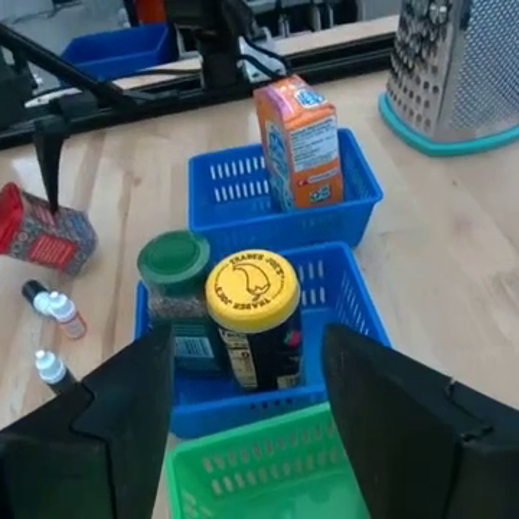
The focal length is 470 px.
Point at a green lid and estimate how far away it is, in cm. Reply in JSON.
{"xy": [175, 254], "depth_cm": 27.7}
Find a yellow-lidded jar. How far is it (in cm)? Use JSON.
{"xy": [251, 283], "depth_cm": 24.7}
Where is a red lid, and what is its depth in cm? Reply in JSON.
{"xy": [5, 216], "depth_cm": 40.3}
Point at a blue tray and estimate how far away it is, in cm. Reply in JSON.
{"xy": [216, 408], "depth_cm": 25.8}
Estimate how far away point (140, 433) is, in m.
0.073
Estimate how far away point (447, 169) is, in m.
0.449
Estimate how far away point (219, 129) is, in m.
0.596
